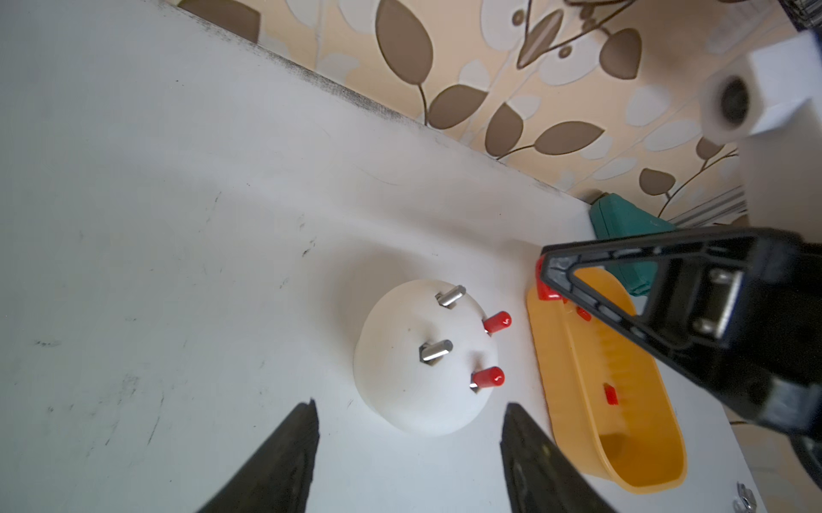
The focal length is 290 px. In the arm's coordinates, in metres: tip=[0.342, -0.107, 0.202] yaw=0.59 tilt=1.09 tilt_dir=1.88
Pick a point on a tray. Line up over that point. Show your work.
Tray: at (623, 444)
Where the gripper would land: (303, 433)
Gap right in the picture ≈ 0.410 m
Gap up in the picture ≈ -0.006 m
Picture right, in the arm's axes = (cos(yaw), sin(yaw)) = (cos(0.59), sin(0.59)) = (0.831, 0.556)
Picture up, in the arm's axes = (-sin(yaw), cos(yaw)) = (-0.556, 0.831)
Move = gap right * picture right + gap up * picture up = 0.410 * (0.831, 0.556) + (-0.006) * (-0.556, 0.831) = (0.344, 0.223) m
Target = tip + move = (0.342, -0.107) + (0.344, 0.223) = (0.686, 0.116) m
Length of the move = sqrt(0.344^2 + 0.223^2) = 0.410 m
Lined up to begin with (within 0.02 m)? 0.410 >= 0.02, so no
